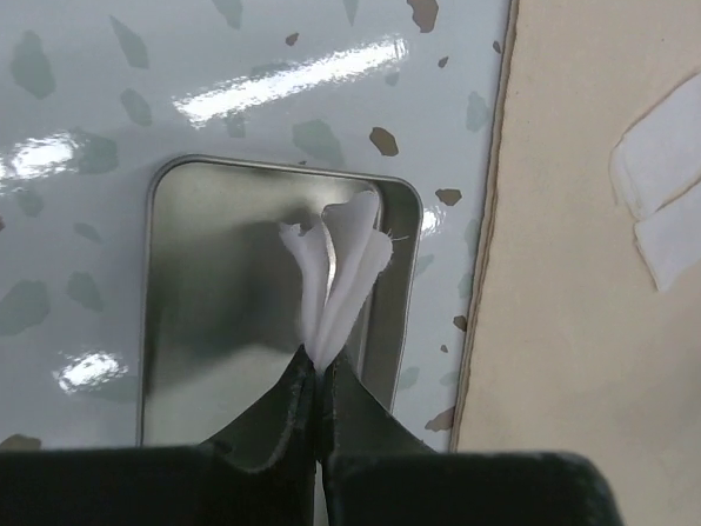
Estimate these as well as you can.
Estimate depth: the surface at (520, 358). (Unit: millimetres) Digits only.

227

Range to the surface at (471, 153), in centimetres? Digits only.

19.2

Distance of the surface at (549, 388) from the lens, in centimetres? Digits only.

24.2

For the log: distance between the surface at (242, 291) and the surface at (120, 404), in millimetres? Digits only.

58

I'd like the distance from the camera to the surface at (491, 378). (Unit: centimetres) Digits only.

22.2

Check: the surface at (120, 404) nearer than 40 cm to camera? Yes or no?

yes

